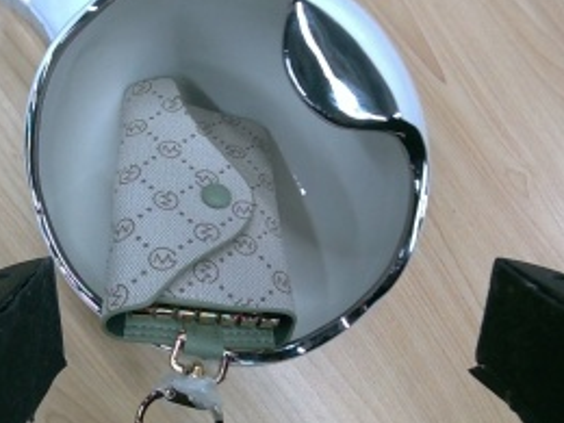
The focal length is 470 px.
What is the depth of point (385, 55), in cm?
13.2
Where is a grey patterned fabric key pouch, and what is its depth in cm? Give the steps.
Position in the image: (200, 296)
Edges: (113, 238), (282, 252)
Size in the image = sqrt((282 - 113)**2 + (252 - 238)**2) = 170 px
Actual size ~ 5.7 cm
Depth = focal length * actual size / size in the image = 470 * 5.7 / 170 = 15.8 cm
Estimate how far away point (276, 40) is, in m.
0.164
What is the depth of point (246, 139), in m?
0.198
